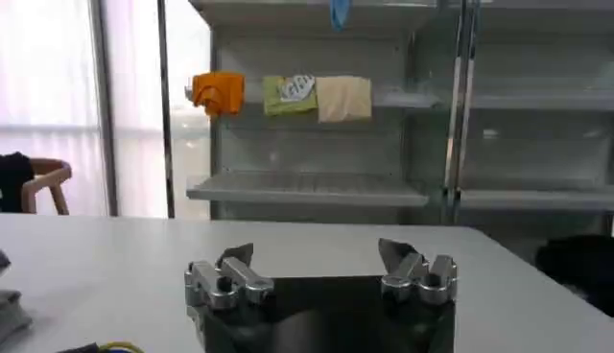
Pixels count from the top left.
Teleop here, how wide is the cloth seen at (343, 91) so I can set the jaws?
Somewhere near 0.187 m.

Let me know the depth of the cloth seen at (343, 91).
Roughly 1.124 m from the viewpoint.

